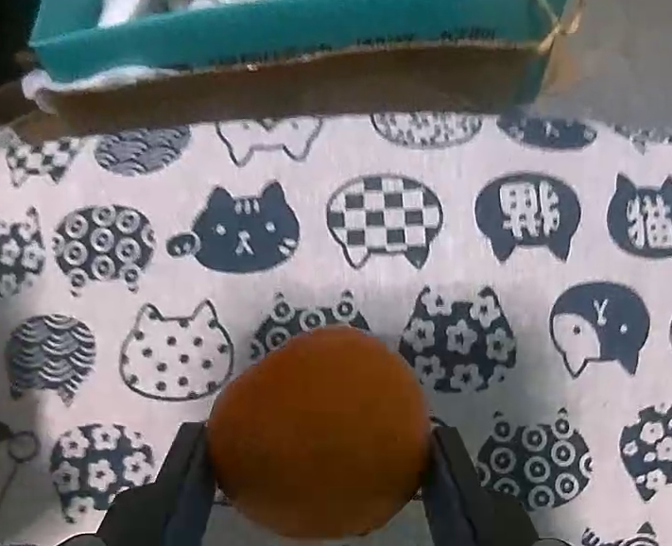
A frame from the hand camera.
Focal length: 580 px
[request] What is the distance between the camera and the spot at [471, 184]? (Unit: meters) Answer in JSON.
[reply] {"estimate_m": 0.206}
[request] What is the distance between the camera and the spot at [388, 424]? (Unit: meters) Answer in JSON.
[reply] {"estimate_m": 0.099}
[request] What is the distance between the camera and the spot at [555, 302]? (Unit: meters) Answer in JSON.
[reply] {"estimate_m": 0.196}
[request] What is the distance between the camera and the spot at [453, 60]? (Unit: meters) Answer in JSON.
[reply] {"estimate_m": 0.360}
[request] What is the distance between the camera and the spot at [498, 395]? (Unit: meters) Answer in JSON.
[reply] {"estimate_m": 0.188}
